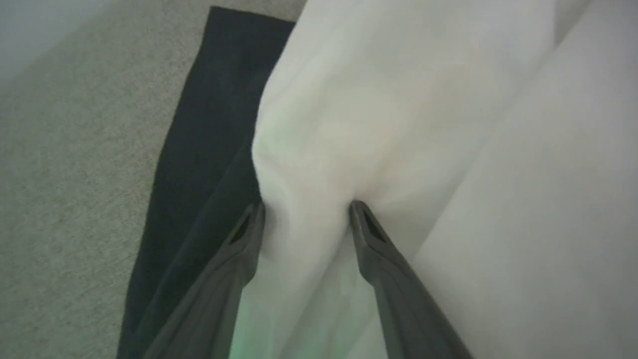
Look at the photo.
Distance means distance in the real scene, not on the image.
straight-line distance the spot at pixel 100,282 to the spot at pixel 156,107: 10.4 cm
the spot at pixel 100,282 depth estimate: 12.6 cm
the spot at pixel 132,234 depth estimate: 13.0 cm
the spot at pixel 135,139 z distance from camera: 14.9 cm
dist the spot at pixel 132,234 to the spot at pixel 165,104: 8.0 cm
